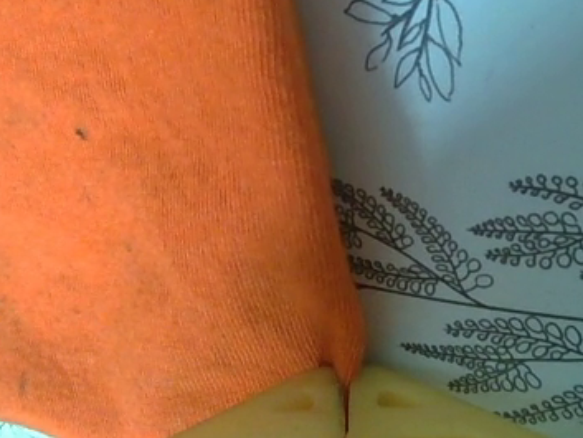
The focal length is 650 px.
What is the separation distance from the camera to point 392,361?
9.2cm

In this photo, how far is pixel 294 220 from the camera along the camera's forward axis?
83 millimetres

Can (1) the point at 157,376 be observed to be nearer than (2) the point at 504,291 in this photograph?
No

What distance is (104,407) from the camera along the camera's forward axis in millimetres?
126

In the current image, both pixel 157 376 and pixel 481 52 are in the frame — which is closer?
pixel 481 52

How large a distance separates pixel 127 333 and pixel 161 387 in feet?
0.037

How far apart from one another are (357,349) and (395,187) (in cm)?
2.5

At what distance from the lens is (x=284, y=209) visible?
83mm

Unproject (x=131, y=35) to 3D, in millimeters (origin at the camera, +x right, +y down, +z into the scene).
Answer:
(-20, -23, 81)

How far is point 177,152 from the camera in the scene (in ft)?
0.284

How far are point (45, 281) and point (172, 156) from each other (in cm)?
4.3

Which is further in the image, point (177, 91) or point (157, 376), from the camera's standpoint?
point (157, 376)

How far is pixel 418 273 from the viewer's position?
0.272ft

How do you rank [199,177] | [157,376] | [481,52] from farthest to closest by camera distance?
[157,376] > [199,177] > [481,52]

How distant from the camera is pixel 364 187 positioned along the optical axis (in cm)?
8.1

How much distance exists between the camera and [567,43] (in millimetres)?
62

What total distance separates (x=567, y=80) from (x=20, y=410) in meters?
0.124

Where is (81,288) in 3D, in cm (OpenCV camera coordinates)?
(-3.5, 1.1, 11.2)

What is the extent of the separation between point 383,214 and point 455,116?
0.65 inches

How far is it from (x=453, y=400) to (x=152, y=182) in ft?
0.160

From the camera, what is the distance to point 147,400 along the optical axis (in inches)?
4.63

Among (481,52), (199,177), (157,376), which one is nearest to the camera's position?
(481,52)

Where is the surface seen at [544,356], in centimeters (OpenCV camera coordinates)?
(3.1, 1.7, 7.9)
